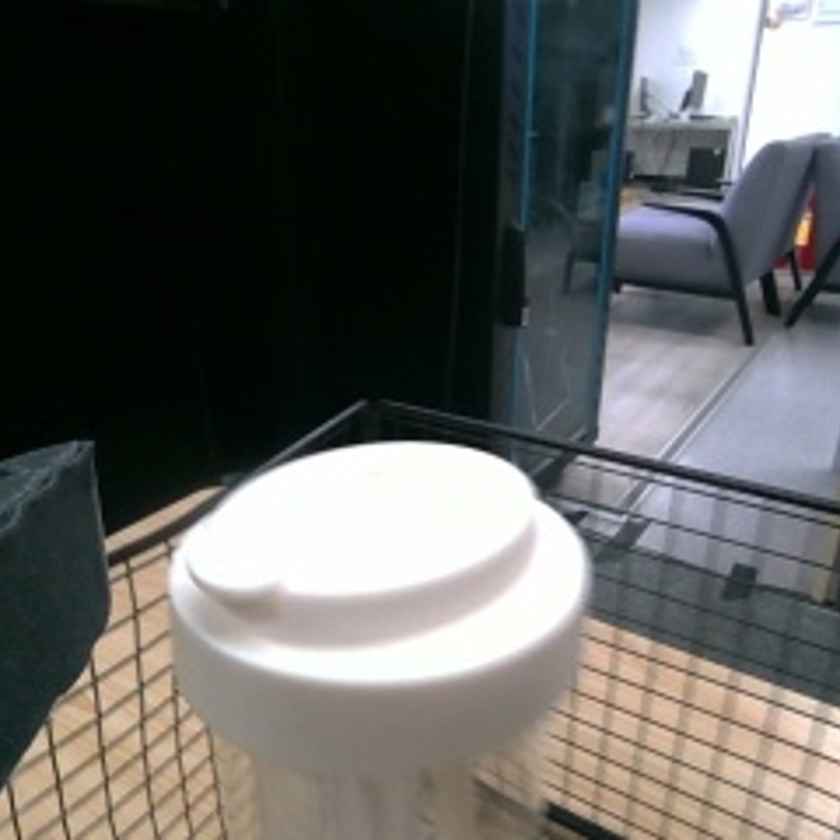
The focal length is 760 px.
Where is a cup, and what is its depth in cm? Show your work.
Location: (383, 607)
Opposite edges: (173, 640), (579, 640)
Apparent size = 579 - 173 = 406 px
Real size ~ 7.4 cm
Depth = focal length * real size / apparent size = 760 * 7.4 / 406 = 13.9 cm
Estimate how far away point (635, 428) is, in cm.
224.7
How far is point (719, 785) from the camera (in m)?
0.316
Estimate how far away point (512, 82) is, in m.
1.242
